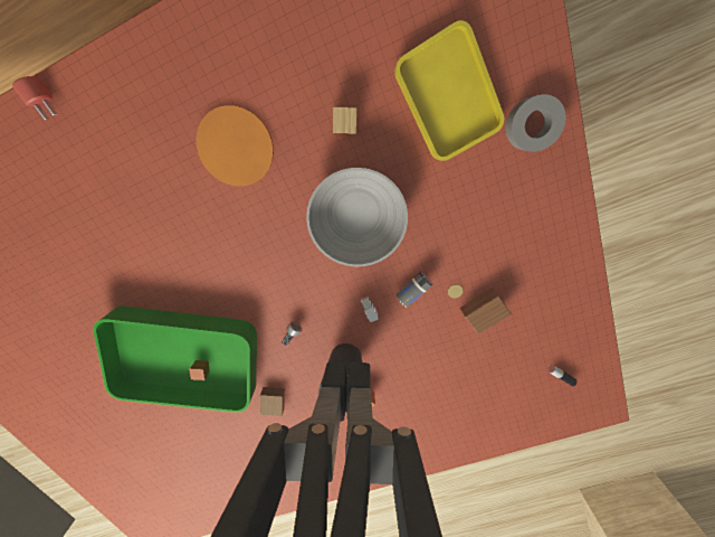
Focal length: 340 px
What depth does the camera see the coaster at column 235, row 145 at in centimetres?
43.2 cm
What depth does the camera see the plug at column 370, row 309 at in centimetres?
51.4 cm
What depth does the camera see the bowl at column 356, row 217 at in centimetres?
46.7 cm
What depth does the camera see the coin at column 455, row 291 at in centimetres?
51.2 cm
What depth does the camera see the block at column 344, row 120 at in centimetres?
39.7 cm
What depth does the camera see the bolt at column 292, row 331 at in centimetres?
51.9 cm
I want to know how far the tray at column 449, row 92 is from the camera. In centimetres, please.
40.6 cm
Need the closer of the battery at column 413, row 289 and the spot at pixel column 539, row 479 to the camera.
The battery at column 413, row 289
